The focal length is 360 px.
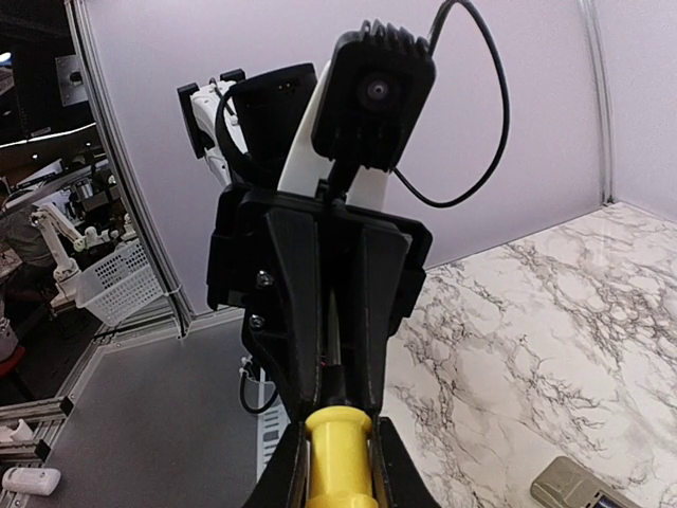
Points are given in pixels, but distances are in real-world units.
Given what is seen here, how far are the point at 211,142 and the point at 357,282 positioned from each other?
15.73 inches

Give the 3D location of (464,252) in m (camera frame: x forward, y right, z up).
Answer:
(0.745, 0.287, -0.001)

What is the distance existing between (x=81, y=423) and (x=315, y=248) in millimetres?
596

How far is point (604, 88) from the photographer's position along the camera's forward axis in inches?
24.97

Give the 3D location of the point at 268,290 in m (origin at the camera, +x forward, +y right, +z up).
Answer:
(0.143, -0.025, -0.015)

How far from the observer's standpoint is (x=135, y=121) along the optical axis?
56.1 cm

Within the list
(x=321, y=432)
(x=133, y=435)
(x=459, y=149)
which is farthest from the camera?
(x=459, y=149)

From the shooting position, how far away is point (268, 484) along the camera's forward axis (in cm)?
6.3

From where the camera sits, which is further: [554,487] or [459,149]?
[459,149]

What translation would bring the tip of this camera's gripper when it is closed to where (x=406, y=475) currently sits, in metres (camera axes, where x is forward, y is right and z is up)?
(-0.029, 0.013, 0.005)

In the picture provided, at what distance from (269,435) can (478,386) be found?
24.9cm

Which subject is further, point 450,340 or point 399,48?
point 450,340

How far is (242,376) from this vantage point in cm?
49.6

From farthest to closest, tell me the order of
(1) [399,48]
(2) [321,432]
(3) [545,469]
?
(3) [545,469]
(1) [399,48]
(2) [321,432]

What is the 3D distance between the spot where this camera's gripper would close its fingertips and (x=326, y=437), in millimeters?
13

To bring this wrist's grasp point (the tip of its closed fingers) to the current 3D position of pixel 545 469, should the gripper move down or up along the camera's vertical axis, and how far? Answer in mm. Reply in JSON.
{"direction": "down", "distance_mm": 137}

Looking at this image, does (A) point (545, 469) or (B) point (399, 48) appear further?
(A) point (545, 469)

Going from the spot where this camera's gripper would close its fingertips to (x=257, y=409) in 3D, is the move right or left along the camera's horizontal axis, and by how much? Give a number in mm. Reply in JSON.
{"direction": "left", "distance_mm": 93}

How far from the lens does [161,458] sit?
0.380m

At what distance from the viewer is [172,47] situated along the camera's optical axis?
525mm

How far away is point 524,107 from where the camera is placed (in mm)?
652

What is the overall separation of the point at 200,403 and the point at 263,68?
1.779 ft

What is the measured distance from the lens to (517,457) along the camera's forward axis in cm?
27.6

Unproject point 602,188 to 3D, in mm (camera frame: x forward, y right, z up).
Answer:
(738, 688, 159)

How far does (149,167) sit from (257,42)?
0.292m

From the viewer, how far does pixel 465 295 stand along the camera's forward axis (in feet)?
1.784

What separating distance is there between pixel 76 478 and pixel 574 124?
1.148 meters
